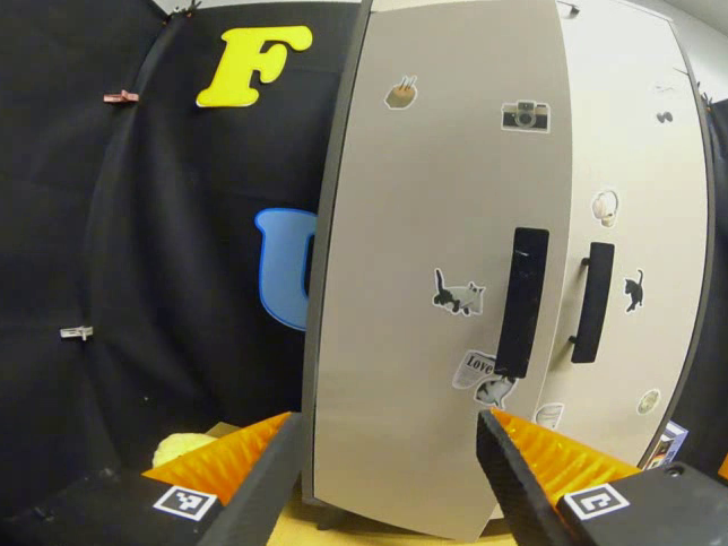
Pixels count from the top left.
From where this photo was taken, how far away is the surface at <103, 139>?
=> 72.5 cm
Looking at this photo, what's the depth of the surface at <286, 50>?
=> 78.2 cm
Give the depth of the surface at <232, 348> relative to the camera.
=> 82.4 cm
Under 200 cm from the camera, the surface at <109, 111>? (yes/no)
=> yes
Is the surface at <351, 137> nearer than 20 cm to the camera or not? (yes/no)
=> no
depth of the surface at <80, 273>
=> 73.5 cm
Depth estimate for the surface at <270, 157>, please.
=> 79.5 cm
